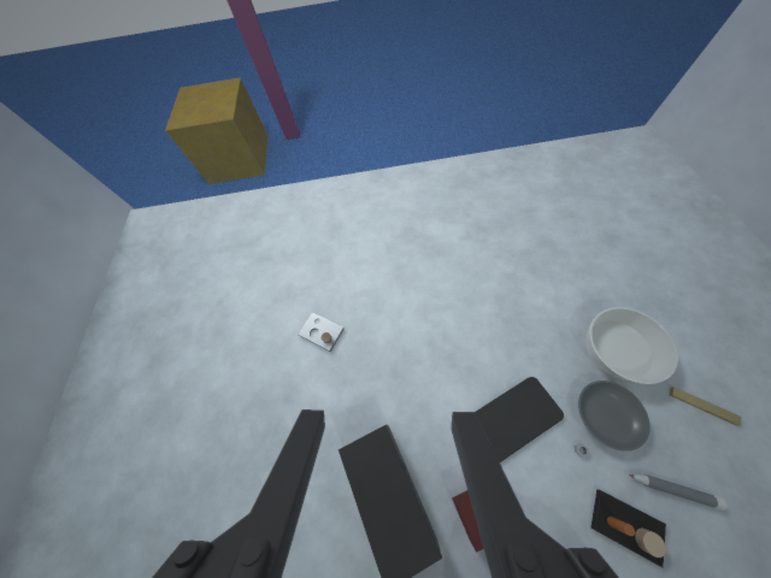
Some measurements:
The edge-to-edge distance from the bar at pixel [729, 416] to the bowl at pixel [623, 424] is 6.3 centimetres.
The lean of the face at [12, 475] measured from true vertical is 0 degrees.
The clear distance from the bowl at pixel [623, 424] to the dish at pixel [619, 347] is 1.0 centimetres.
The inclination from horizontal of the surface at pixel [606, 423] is 0 degrees.
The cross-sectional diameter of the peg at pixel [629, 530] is 1.2 centimetres.
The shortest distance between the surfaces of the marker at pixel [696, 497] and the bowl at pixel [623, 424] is 3.2 centimetres.
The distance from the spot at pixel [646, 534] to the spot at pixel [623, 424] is 13.2 centimetres.
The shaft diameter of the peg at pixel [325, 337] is 1.8 centimetres.
